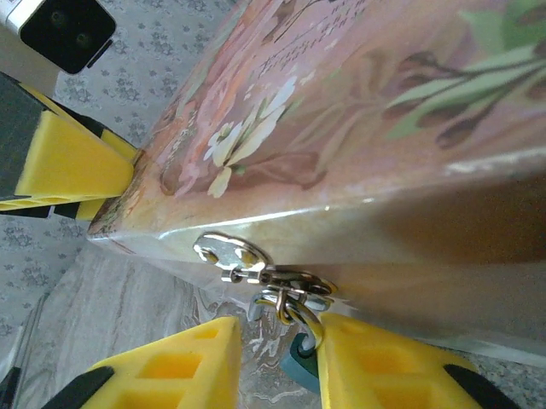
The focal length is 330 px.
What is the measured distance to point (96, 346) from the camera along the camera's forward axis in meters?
0.308

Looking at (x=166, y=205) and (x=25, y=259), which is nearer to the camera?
(x=166, y=205)

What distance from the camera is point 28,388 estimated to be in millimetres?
390

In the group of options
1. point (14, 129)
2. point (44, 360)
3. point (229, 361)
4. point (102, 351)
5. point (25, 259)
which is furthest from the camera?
point (25, 259)

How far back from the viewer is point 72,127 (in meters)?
0.131

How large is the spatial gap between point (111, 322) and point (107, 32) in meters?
0.251

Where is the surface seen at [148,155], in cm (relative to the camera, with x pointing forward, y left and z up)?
(15.0, 5.7, 2.2)

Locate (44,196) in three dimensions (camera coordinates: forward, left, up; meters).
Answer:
(0.130, 0.090, 0.003)

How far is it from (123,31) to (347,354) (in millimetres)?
732

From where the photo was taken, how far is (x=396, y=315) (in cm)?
8.0

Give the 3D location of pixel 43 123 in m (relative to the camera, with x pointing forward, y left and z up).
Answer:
(0.126, 0.088, 0.031)

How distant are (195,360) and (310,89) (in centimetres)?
6.1

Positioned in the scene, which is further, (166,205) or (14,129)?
(14,129)

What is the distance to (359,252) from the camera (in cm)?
5.3

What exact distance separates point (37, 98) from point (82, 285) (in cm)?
40.9

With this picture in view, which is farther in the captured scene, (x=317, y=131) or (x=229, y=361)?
(x=229, y=361)

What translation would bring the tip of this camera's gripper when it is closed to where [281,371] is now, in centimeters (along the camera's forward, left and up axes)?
(4.8, -0.2, -3.6)

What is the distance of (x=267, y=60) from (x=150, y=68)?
0.663 metres

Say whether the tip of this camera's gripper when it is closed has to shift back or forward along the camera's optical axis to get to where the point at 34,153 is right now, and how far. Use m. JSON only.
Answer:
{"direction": "forward", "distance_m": 0.032}

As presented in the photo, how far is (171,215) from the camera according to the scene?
0.274ft

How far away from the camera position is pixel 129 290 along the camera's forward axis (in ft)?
1.067

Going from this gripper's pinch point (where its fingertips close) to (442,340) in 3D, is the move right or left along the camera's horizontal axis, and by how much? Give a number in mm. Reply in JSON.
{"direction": "right", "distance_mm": 44}

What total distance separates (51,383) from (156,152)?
1.118ft

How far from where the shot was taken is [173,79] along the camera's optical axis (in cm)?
68.9

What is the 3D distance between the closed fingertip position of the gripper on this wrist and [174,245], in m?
0.037

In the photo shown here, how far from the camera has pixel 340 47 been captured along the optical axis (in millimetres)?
65

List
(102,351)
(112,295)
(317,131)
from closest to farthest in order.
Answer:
(317,131)
(102,351)
(112,295)
